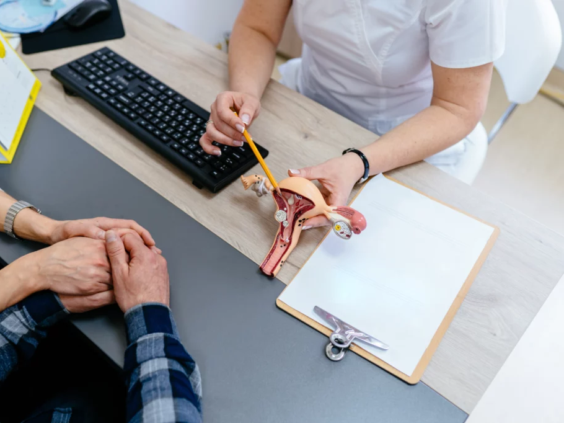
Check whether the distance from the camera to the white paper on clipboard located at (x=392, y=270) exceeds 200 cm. No
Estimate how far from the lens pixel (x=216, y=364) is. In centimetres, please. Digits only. 79.5
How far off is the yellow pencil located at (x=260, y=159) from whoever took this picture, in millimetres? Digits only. 937
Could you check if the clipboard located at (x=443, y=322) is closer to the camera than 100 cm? Yes
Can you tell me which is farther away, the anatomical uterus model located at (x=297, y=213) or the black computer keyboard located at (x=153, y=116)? black computer keyboard
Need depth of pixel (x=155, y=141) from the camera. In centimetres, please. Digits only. 101.4
